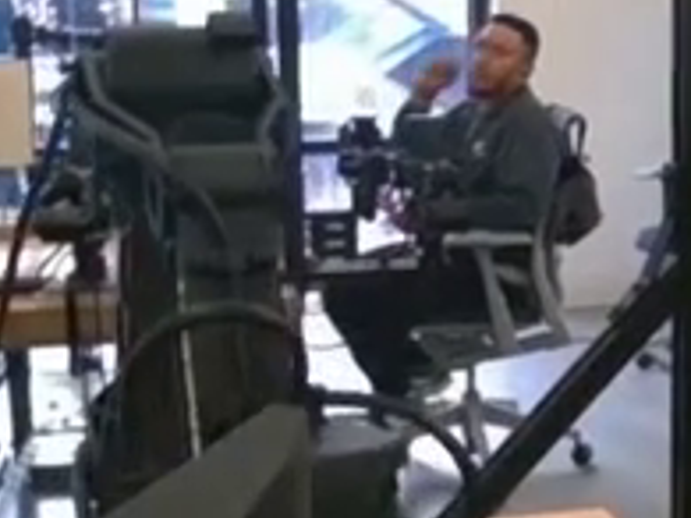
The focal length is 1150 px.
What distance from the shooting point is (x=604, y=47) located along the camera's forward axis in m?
4.107

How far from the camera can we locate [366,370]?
3076 millimetres

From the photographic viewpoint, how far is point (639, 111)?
409.2cm

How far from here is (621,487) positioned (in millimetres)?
2925

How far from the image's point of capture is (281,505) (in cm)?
9.1

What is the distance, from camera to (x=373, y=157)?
2796 millimetres

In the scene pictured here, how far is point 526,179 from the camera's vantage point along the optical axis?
3.026 m
